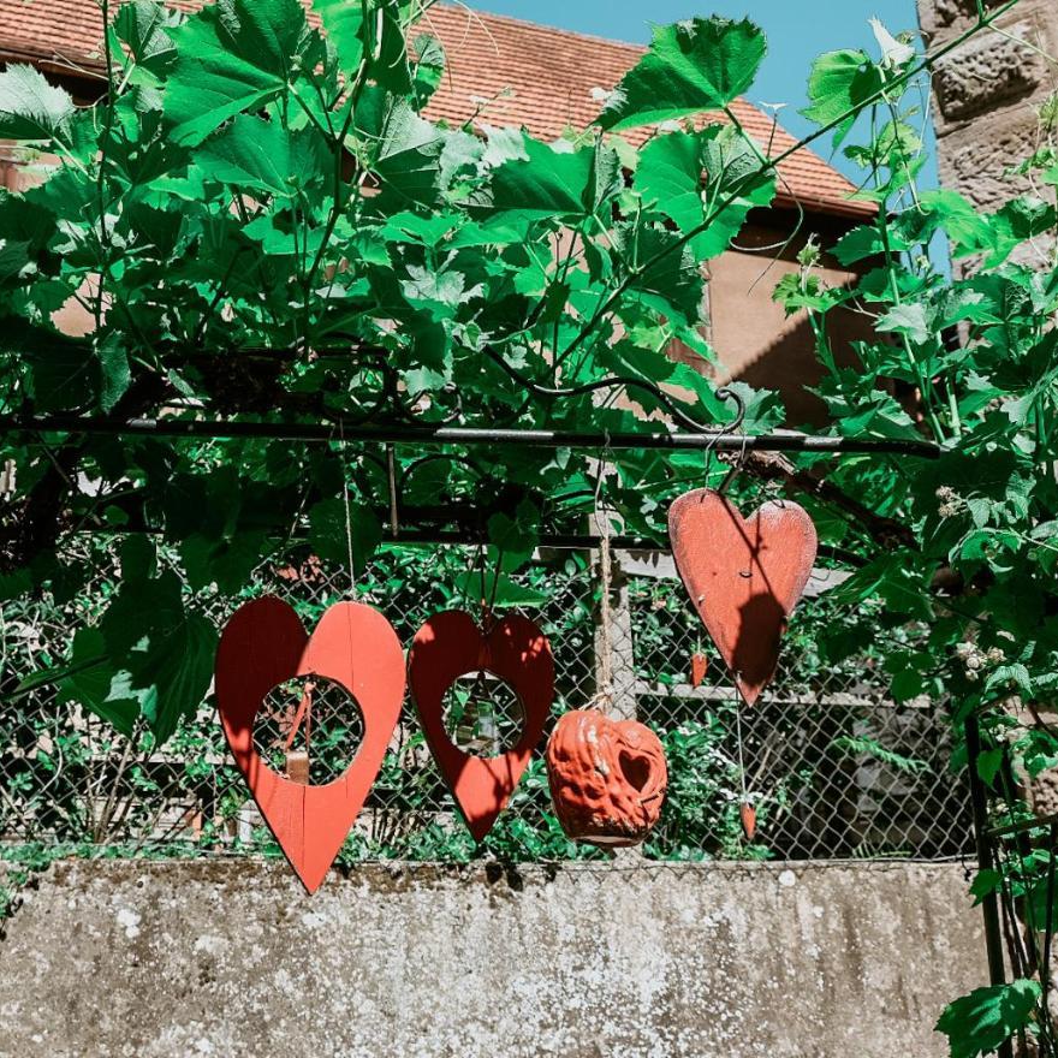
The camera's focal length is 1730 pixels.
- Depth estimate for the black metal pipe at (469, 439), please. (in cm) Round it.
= 217
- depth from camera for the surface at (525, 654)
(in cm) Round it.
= 227
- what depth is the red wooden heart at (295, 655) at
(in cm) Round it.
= 210
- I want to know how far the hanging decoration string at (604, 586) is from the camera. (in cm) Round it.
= 225
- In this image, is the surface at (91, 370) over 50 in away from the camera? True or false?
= True.
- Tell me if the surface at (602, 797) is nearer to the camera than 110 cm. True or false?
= False.
